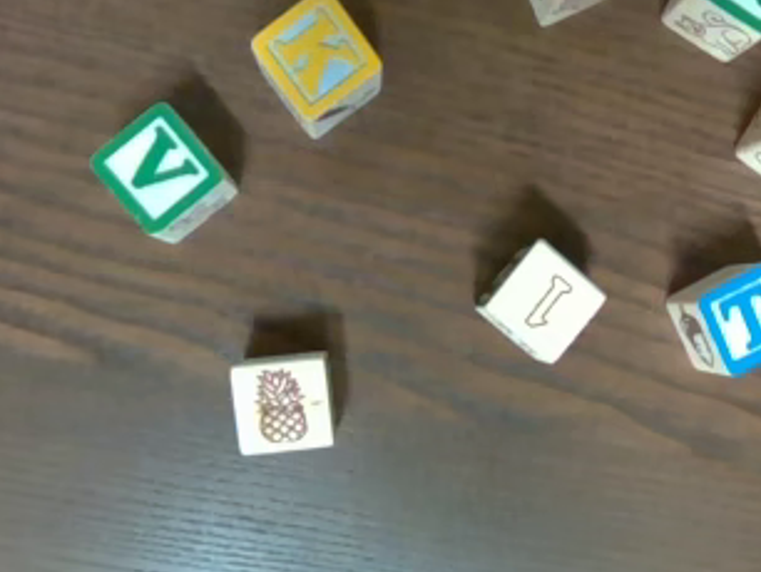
Question: Could you tell me the width of the pineapple block at pixel (284,381)? Tell me briefly.
Answer: The pineapple block at pixel (284,381): about 0.031 metres.

Question: Please determine how far apart the pineapple block at pixel (284,381) and the yellow-topped cube at pixel (317,58) are. Tell me briefly.
Answer: Estimated: 0.101 metres.

Question: distance camera the yellow-topped cube at pixel (317,58)
Tell me briefly.
Answer: Close to 0.250 metres.

